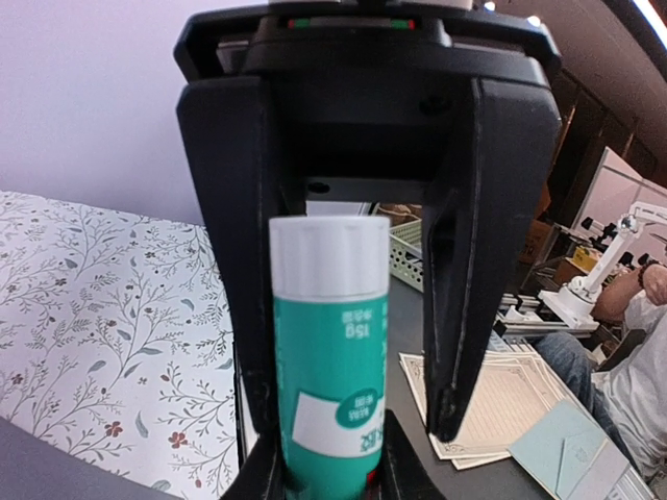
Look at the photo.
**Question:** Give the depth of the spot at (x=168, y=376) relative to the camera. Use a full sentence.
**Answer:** The spot at (x=168, y=376) is at a depth of 34.1 cm.

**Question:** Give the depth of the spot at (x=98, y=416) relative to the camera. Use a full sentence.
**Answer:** The spot at (x=98, y=416) is at a depth of 26.3 cm.

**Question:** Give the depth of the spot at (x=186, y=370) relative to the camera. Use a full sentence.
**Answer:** The spot at (x=186, y=370) is at a depth of 36.0 cm.

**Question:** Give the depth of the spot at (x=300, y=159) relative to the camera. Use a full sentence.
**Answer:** The spot at (x=300, y=159) is at a depth of 11.2 cm.

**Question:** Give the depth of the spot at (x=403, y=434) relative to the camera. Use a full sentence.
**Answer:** The spot at (x=403, y=434) is at a depth of 7.7 cm.

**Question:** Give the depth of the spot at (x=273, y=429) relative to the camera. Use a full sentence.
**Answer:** The spot at (x=273, y=429) is at a depth of 7.6 cm.

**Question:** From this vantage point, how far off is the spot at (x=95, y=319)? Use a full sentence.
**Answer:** The scene depth at the spot at (x=95, y=319) is 36.9 cm.

